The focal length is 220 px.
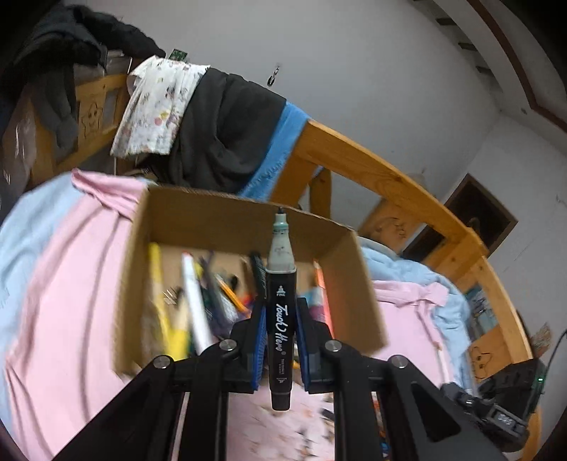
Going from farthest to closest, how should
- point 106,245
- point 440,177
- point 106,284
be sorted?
point 440,177 → point 106,245 → point 106,284

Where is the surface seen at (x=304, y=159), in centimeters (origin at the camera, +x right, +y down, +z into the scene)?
(3.5, -12.0, 29.0)

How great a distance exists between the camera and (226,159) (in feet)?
2.034

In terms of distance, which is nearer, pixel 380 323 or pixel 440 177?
pixel 380 323

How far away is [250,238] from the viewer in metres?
0.296

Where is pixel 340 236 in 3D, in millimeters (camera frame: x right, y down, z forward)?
(92, -12, 323)

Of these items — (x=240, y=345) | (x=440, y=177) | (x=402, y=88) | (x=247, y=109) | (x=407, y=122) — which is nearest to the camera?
(x=240, y=345)

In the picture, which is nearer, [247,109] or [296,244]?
[296,244]

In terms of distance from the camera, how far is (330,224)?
0.973ft

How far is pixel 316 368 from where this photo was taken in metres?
0.071

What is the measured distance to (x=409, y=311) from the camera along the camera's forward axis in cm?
43.6

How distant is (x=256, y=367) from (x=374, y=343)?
0.734ft

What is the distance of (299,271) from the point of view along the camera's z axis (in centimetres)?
36.0

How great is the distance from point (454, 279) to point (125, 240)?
75.4 cm

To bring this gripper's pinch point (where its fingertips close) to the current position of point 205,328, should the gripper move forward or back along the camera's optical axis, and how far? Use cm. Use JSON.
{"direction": "forward", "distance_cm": 7.7}

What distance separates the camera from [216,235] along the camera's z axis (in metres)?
0.276

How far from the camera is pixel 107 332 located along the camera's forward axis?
0.600ft

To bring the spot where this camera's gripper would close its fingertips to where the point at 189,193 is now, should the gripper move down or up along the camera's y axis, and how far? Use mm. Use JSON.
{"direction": "up", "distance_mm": 88}

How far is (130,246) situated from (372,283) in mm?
280

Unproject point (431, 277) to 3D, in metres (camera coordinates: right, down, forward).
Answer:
(0.390, 0.085, 0.458)

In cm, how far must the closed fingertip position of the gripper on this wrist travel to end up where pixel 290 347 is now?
3.1

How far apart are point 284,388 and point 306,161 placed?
27.6 centimetres

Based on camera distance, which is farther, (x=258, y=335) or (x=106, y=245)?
(x=106, y=245)

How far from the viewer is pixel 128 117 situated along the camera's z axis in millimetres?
461

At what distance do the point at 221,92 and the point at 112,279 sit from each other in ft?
1.818

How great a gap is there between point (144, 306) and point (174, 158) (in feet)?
1.754

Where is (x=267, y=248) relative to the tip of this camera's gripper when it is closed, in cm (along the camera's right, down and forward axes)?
(-1.8, -3.0, 19.0)
